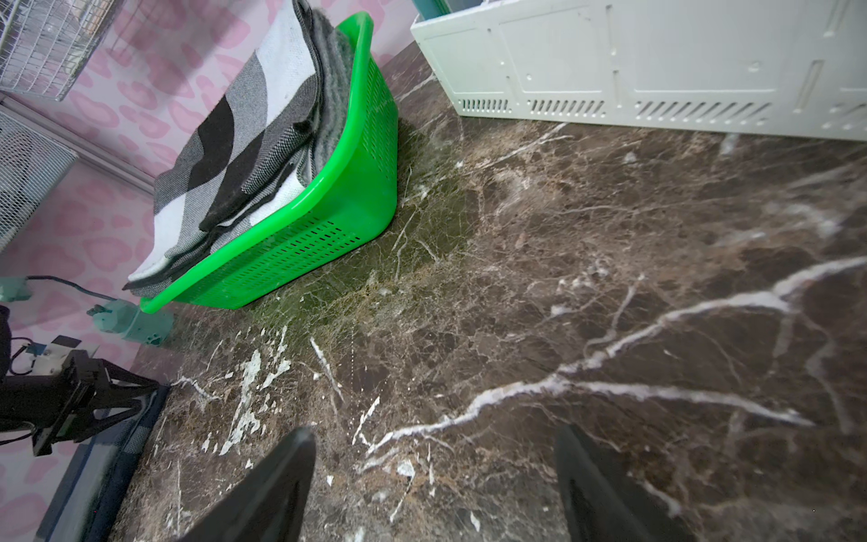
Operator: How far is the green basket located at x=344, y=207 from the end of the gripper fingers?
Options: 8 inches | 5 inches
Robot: 8 inches
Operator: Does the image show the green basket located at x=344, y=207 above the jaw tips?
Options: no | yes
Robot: yes
